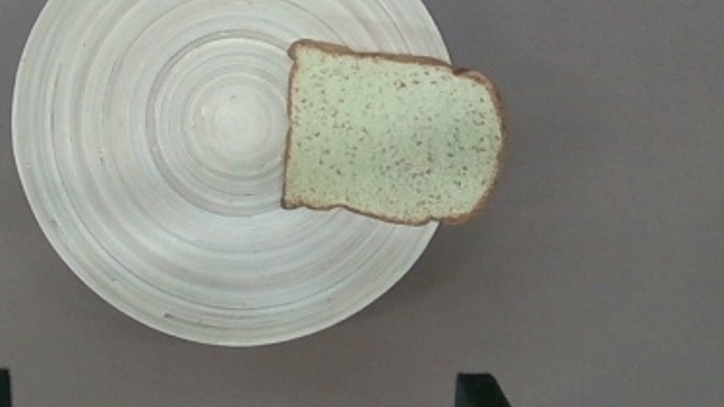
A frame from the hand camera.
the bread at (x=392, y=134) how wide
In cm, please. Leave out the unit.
13.9
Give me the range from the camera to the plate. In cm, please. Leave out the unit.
52.1
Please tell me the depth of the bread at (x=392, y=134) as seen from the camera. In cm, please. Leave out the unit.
48.7
